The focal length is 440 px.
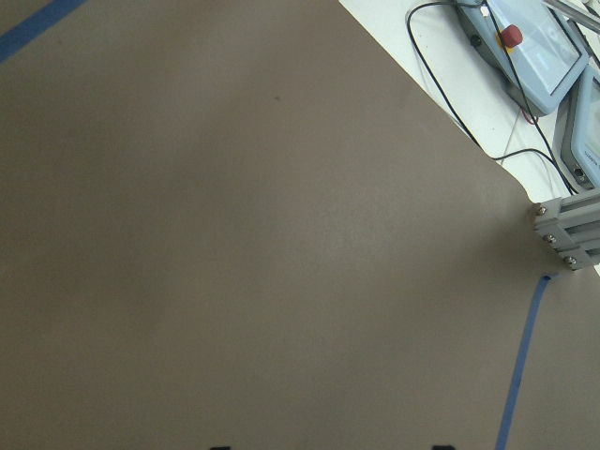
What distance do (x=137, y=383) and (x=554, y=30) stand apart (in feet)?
2.635

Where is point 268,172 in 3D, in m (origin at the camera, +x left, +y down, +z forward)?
(0.020, -0.035, 0.276)

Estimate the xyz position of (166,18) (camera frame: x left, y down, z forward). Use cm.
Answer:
(8.2, -12.9, 26.7)

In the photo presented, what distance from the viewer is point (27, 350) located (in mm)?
191

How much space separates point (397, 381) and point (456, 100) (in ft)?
1.374

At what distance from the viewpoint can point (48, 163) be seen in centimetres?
21.4

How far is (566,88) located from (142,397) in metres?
0.726

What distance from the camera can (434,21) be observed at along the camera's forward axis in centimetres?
59.3

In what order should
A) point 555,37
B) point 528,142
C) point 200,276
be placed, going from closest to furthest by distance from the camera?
1. point 200,276
2. point 528,142
3. point 555,37

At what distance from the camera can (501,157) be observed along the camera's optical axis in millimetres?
589

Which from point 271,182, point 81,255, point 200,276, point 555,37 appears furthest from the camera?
point 555,37

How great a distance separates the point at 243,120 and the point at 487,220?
225 millimetres

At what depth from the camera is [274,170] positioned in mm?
279

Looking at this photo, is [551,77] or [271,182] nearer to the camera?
[271,182]

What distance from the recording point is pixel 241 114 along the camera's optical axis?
0.277 m

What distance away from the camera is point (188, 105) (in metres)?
0.260

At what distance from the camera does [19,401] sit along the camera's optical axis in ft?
0.605

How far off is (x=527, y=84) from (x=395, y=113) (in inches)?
14.80

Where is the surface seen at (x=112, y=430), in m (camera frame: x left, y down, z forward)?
(0.086, 0.093, 0.199)

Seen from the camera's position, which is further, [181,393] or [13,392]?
[181,393]

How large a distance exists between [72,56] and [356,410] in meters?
0.256

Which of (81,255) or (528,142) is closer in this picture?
(81,255)

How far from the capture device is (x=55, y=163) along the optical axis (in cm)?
21.6
